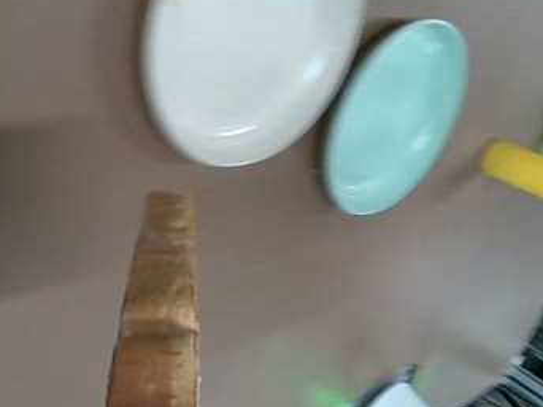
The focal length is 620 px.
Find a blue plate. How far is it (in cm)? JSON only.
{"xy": [399, 104], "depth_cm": 63.1}
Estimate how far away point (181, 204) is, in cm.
19.8
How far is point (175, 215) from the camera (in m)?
0.191
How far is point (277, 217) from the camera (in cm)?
60.1
